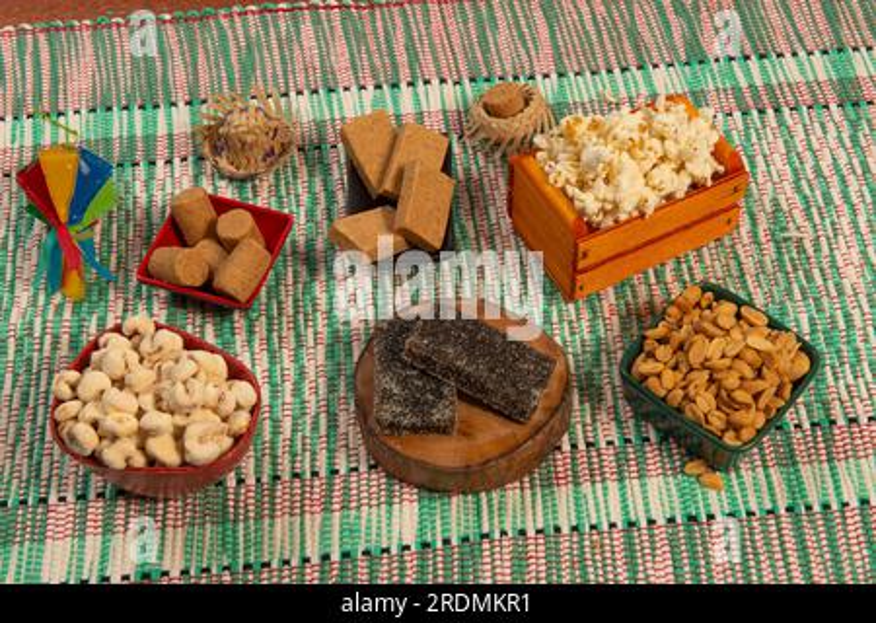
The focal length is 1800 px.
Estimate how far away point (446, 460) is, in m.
1.045
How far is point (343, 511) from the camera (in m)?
1.068
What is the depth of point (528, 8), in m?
1.332
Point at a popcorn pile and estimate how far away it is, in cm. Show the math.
Location: (629, 158)
Endpoints: (546, 172), (717, 141)
Span in pixels = √((717 − 546)² + (172 − 141)²) = 174 px
Actual span ≈ 10.7 cm
Distance from the camera = focal length × actual span / span in pixels = 1800 × 10.7 / 174 = 110.7 cm
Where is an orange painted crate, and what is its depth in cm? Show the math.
Location: (625, 238)
Endpoints: (522, 238), (738, 207)
Span in pixels = √((738 − 522)² + (238 − 207)²) = 218 px
Actual span ≈ 13.7 cm
Distance from the camera = focal length × actual span / span in pixels = 1800 × 13.7 / 218 = 113.1 cm
